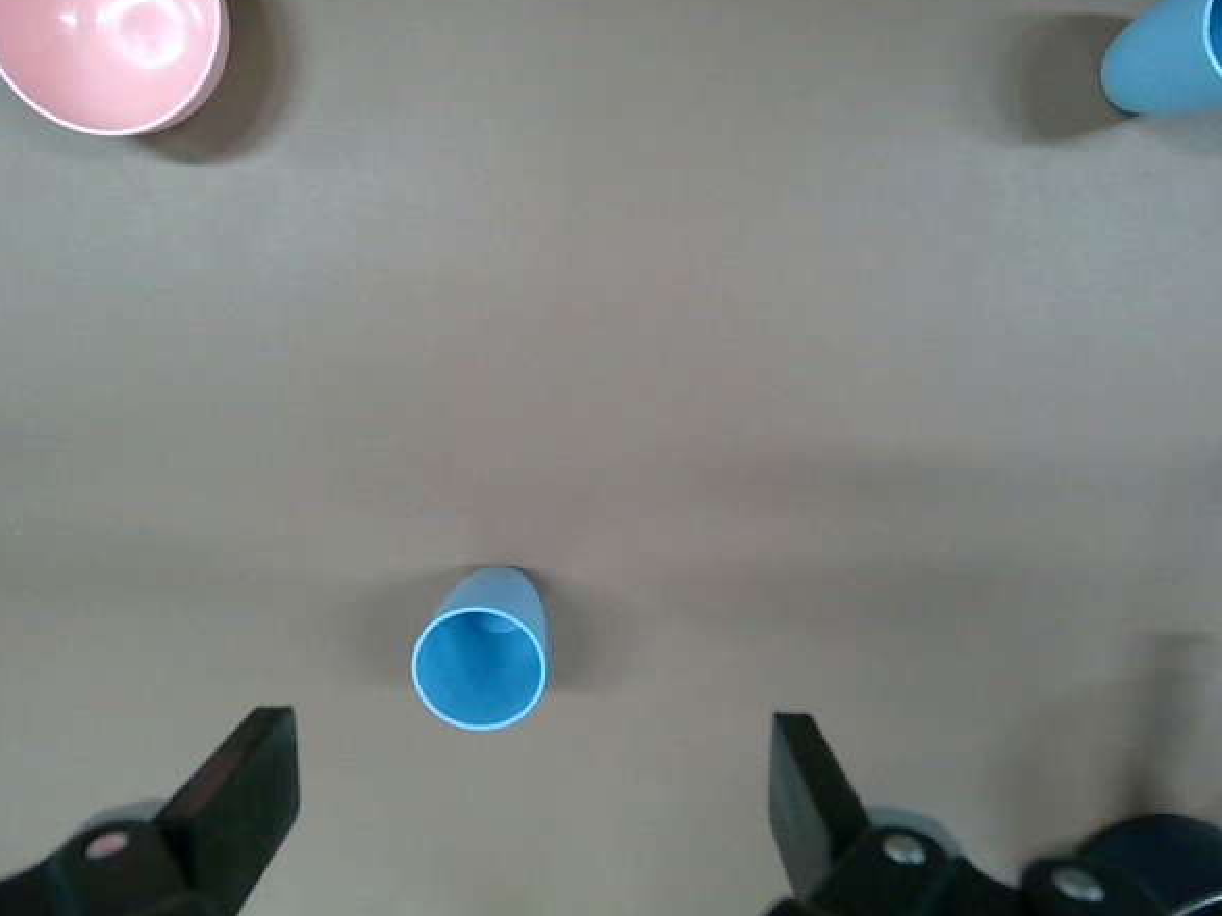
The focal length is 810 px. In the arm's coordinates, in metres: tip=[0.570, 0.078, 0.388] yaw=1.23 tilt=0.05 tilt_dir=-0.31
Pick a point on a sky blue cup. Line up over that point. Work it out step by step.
Sky blue cup: pixel (479, 654)
Where the gripper would land: (571, 434)
Offset right in the image ≈ -0.064 m
Offset up in the image ≈ -0.147 m
Image right, in the arm's axes = (cos(yaw), sin(yaw)) = (cos(1.23), sin(1.23)) = (0.334, 0.942)
Image up, in the arm's axes = (-sin(yaw), cos(yaw)) = (-0.942, 0.334)
Move = offset right * image right + offset up * image up = -0.064 * (0.334, 0.942) + (-0.147) * (-0.942, 0.334) = (0.117, -0.109) m
Goal = tip + move = (0.570, 0.078) + (0.117, -0.109) = (0.687, -0.031) m
Length of the move = sqrt(0.117^2 + (-0.109)^2) = 0.160 m
Lined up before moving (within 0.02 m)? 0.160 >= 0.02, so no
